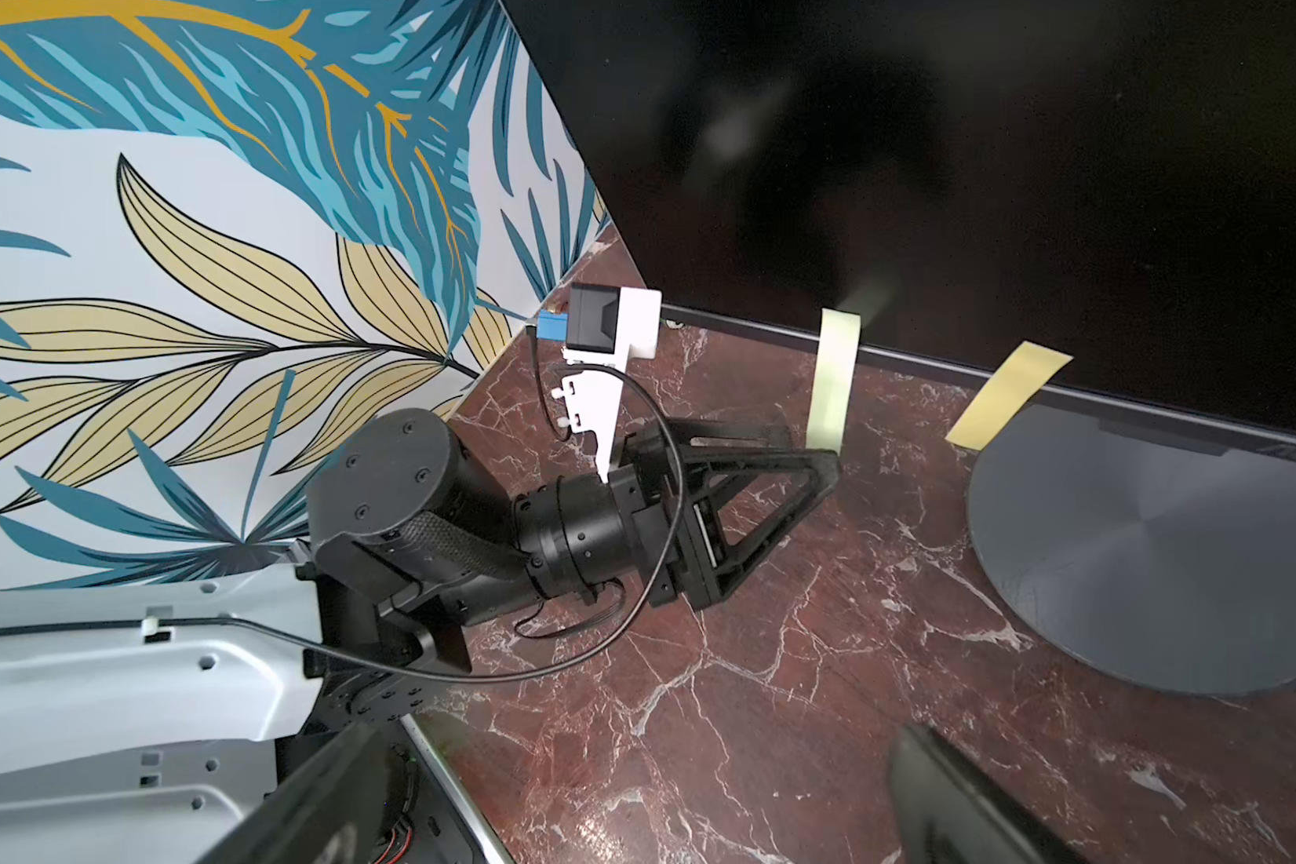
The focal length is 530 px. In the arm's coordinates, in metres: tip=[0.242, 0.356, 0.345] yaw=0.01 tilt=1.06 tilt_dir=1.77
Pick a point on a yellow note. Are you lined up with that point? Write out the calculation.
Yellow note: pixel (1032, 366)
Where the gripper would land if it went straight down: (792, 792)
Offset right in the picture ≈ 0.145 m
Offset up in the picture ≈ 0.151 m
Picture right, in the arm's axes = (cos(yaw), sin(yaw)) = (cos(0.01), sin(0.01)) = (1.000, 0.010)
Picture up, in the arm's axes = (-sin(yaw), cos(yaw)) = (-0.010, 1.000)
Move = offset right × picture right + offset up × picture up = 0.145 × (1.000, 0.010) + 0.151 × (-0.010, 1.000) = (0.143, 0.152) m
New position = tip + move = (0.242, 0.356) + (0.143, 0.152) = (0.385, 0.508) m
Distance to move = √(0.143² + 0.152²) = 0.209 m
Lined up (within 0.02 m)? 0.209 ≥ 0.02, so no
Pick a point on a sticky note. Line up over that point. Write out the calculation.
Sticky note: pixel (838, 323)
Where the gripper would land if it went straight down: (792, 792)
Offset right in the picture ≈ 0.069 m
Offset up in the picture ≈ 0.191 m
Picture right, in the arm's axes = (cos(yaw), sin(yaw)) = (cos(0.01), sin(0.01)) = (1.000, 0.010)
Picture up, in the arm's axes = (-sin(yaw), cos(yaw)) = (-0.010, 1.000)
Move = offset right × picture right + offset up × picture up = 0.069 × (1.000, 0.010) + 0.191 × (-0.010, 1.000) = (0.067, 0.192) m
New position = tip + move = (0.242, 0.356) + (0.067, 0.192) = (0.309, 0.548) m
Distance to move = √(0.067² + 0.192²) = 0.203 m
Lined up already (within 0.02 m)? 0.203 ≥ 0.02, so no
